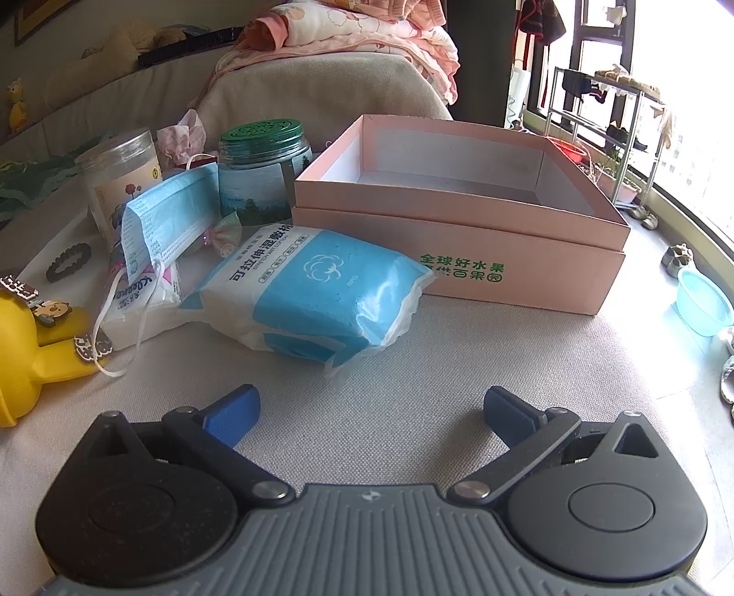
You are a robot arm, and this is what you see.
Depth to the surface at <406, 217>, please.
Approximately 17.6 centimetres.
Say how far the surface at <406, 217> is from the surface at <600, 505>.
Approximately 15.8 centimetres.
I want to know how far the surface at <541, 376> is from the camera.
Approximately 16.2 centimetres.
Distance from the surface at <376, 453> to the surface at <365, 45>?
Approximately 46.1 centimetres.
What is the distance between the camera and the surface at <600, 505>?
Approximately 4.5 centimetres.
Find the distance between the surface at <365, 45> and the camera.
Approximately 35.2 centimetres.
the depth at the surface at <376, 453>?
Approximately 13.5 centimetres.
